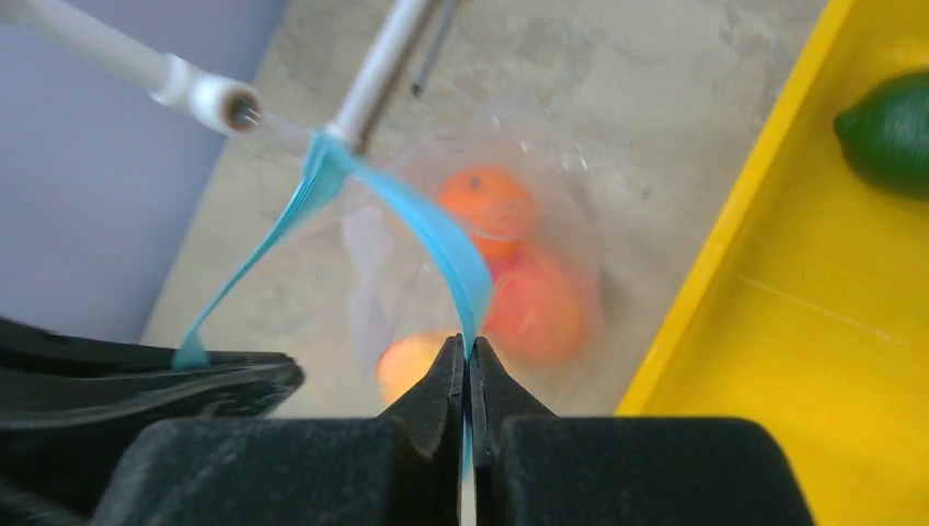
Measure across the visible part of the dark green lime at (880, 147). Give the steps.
Real size ≈ 5.5 cm
Opposite edges: (880, 83), (880, 189)
Size in pixels = 189 − 83 = 106 px
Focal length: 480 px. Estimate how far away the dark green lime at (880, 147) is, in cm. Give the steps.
Distance = focal length × real size / size in pixels = 480 × 5.5 / 106 = 24.9 cm
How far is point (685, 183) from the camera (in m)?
0.33
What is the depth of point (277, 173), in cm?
51.0
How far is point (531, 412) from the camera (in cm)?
8.5
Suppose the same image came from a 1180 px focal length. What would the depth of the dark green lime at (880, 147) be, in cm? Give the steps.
Distance = focal length × real size / size in pixels = 1180 × 5.5 / 106 = 61.2 cm
